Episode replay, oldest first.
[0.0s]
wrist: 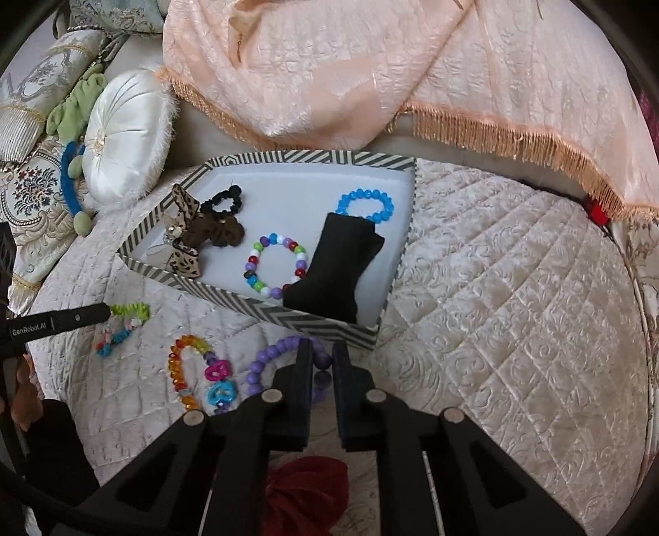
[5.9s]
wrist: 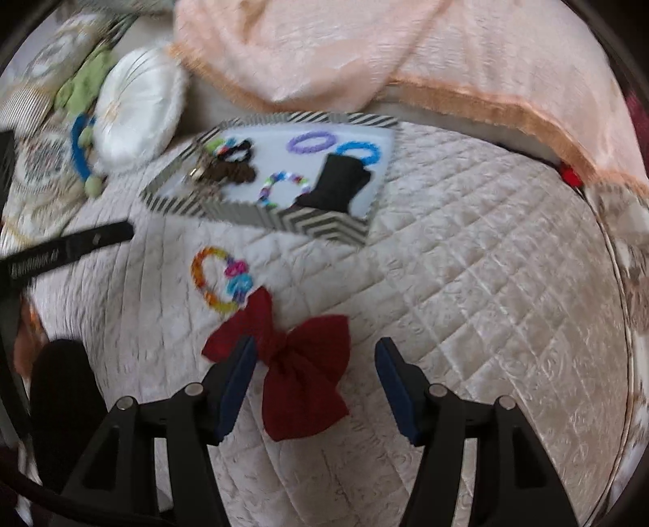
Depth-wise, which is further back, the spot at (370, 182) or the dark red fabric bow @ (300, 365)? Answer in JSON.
{"value": "spot at (370, 182)"}
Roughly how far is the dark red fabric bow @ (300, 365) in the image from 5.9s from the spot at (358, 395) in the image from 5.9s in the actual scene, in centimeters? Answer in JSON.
{"value_cm": 4.4}
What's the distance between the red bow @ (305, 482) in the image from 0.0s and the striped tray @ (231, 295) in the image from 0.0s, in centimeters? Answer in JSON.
{"value_cm": 13.2}
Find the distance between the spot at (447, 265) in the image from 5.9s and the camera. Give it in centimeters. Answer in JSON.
{"value_cm": 18.8}
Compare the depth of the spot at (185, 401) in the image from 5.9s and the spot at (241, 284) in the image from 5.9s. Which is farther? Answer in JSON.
{"value": "spot at (241, 284) in the image from 5.9s"}
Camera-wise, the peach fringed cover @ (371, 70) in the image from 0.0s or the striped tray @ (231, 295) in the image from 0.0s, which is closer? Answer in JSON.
{"value": "striped tray"}
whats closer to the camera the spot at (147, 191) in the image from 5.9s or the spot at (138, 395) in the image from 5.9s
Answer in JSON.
{"value": "spot at (138, 395) in the image from 5.9s"}
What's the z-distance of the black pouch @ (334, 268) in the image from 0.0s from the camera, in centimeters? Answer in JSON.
{"value_cm": 17.1}
